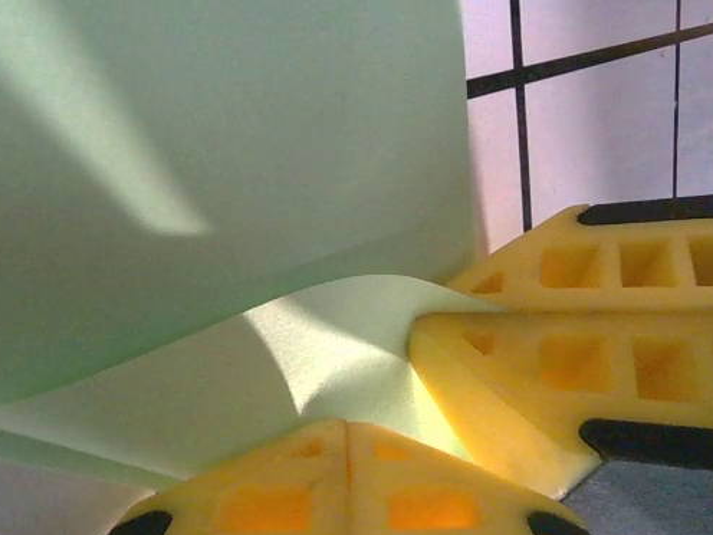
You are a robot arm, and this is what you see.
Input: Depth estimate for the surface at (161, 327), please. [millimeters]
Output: 78 mm
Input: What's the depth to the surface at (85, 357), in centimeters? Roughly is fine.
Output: 7 cm
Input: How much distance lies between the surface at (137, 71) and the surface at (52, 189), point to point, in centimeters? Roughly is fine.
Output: 2 cm
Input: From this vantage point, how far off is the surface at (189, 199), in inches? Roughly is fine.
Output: 3 in
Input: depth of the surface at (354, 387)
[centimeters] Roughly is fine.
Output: 10 cm
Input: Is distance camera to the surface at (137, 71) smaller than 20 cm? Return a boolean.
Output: true
